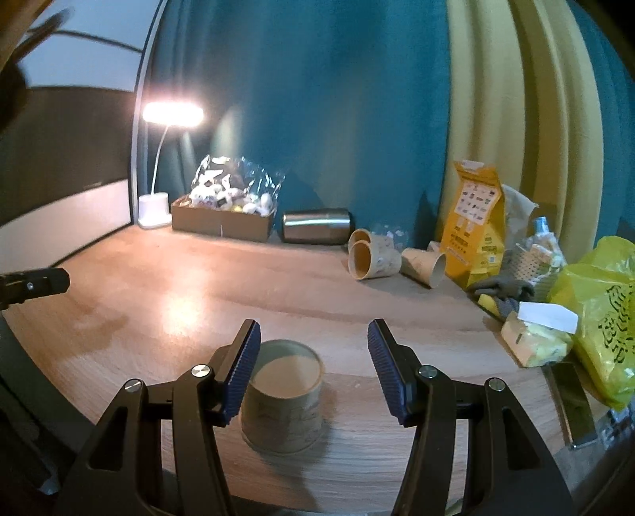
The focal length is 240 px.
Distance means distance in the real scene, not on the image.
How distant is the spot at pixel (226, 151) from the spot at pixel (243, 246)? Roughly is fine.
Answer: 27 centimeters.
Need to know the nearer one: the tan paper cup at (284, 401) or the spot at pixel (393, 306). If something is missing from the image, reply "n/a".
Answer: The tan paper cup at (284, 401).
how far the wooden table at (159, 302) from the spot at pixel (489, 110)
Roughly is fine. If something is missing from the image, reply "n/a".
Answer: 82 centimeters.
